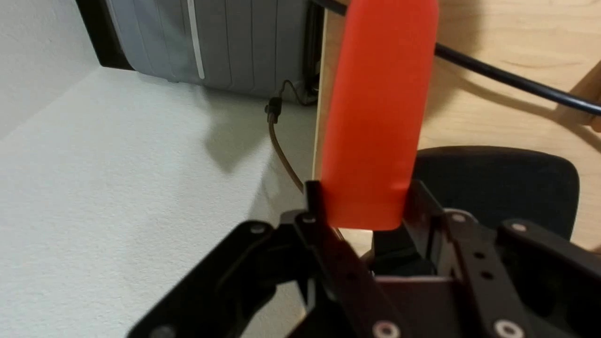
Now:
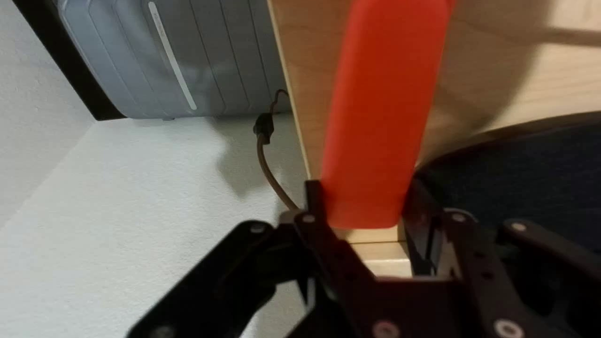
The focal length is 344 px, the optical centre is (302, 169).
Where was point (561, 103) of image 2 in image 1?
[498, 137]
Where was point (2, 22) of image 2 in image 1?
out of view
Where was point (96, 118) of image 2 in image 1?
[101, 63]
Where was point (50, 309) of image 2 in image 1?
[34, 228]
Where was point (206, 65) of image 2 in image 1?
[223, 40]
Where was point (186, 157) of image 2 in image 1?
[184, 121]
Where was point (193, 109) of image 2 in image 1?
[201, 77]
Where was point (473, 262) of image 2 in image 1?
on the gripper
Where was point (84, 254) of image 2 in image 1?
[73, 187]
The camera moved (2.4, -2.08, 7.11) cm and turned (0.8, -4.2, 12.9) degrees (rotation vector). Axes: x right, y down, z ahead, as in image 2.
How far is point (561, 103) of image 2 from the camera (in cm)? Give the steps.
Match in image 1: (498, 137)
Lens distortion: small
Without the rotation = (498, 137) rotated by (-0.8, 4.2, -12.9) degrees = (520, 93)
Parallax in x = 520 - 561 = -41 px
Pixels from centre = 520 - 302 = 218 px
Depth = (focal length × move right - pixels from centre × move ahead) / parallax = (344 × 2.4 - 218 × 7.11) / (-41) = (825.6 - 1549.98) / (-41) = -724.38 / (-41) = 17.7 cm
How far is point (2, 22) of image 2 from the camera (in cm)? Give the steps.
Match in image 1: out of view, so can't triangulate
Depth ≈ 79.1 cm
